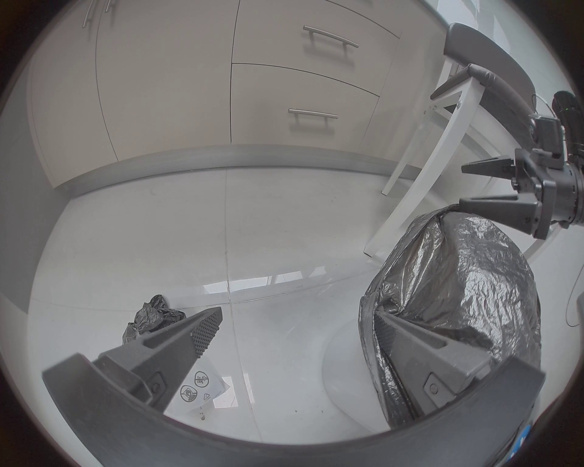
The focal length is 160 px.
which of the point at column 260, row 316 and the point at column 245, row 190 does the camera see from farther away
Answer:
the point at column 245, row 190
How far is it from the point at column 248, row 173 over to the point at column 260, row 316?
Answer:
456 millimetres
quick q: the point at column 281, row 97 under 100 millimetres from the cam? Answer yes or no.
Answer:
no
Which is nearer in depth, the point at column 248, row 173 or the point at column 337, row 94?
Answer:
the point at column 337, row 94
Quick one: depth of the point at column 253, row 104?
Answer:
338 millimetres
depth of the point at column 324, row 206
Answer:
472 millimetres
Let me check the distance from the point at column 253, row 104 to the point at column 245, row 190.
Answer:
246 millimetres
